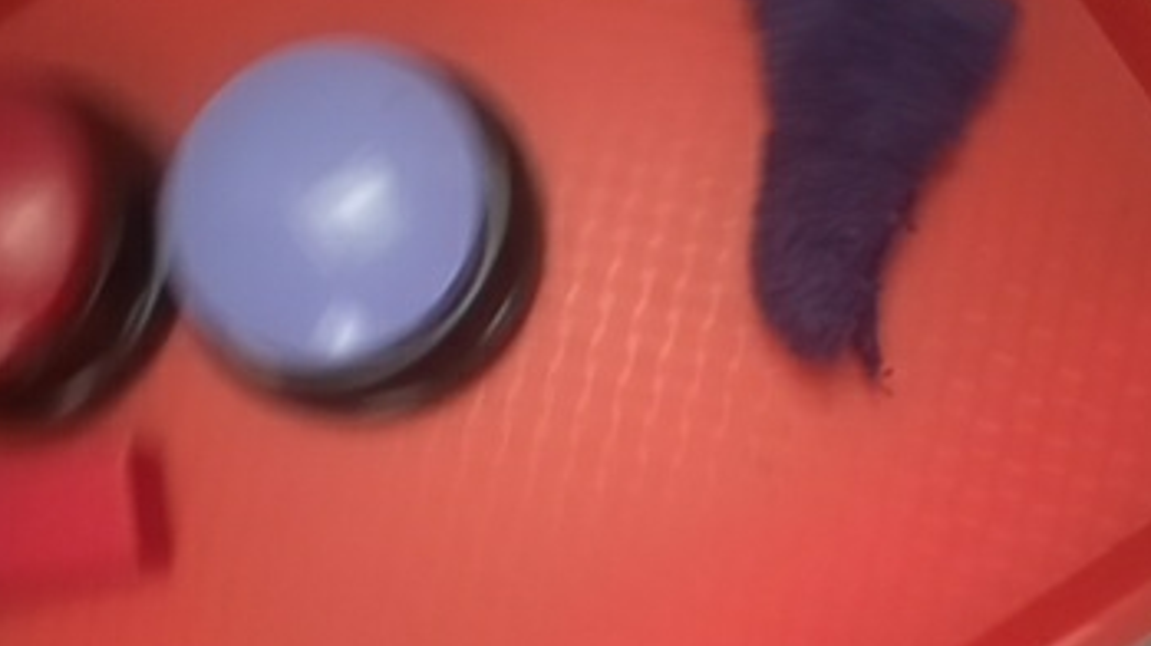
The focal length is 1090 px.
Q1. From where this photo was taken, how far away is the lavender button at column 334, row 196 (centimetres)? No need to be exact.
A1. 23 centimetres

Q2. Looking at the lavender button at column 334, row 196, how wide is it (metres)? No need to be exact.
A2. 0.07 metres

